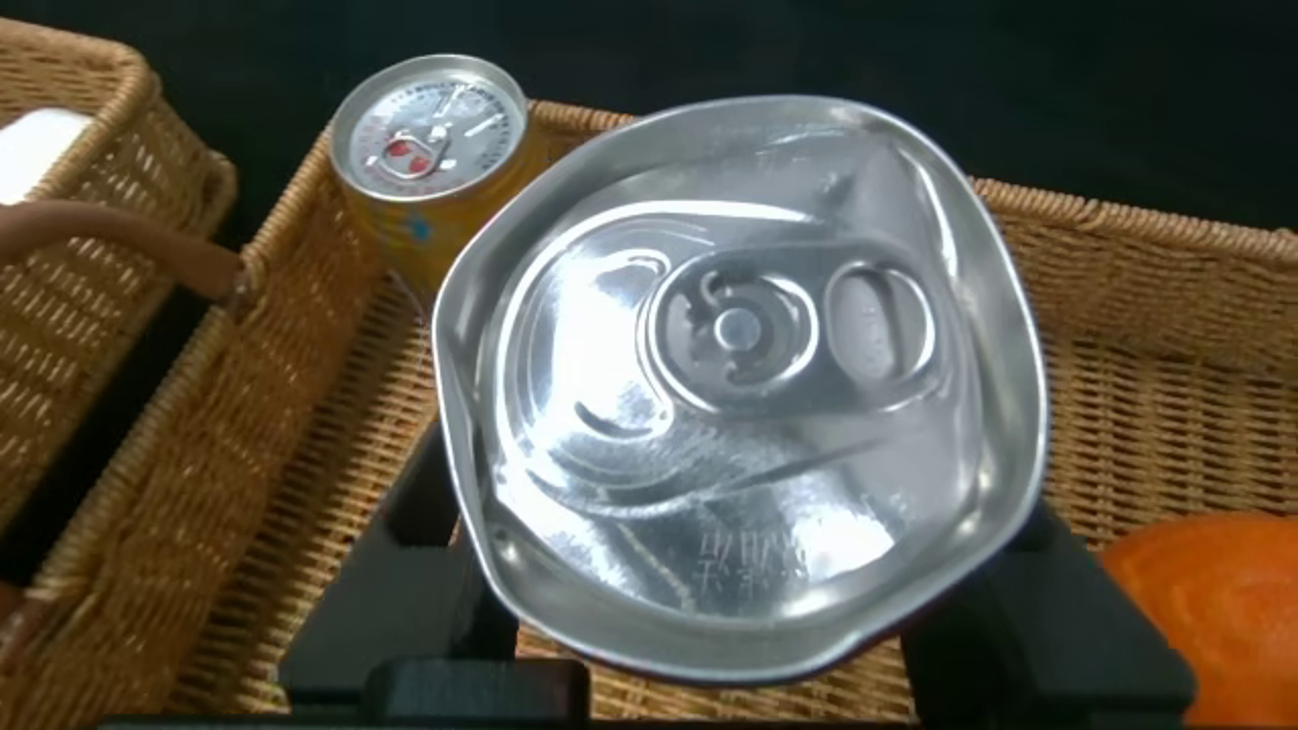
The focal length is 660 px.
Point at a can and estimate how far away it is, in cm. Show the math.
Position in the image: (435, 149)
Edges: (361, 234), (497, 67)
Apparent size = √((497 − 361)² + (234 − 67)²) = 215 px
Real size ≈ 6.6 cm
Distance = focal length × real size ÷ apparent size = 660 × 6.6 ÷ 215 = 20.3 cm
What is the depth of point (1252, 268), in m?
0.214
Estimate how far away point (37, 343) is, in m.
0.240
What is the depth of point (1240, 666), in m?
0.155
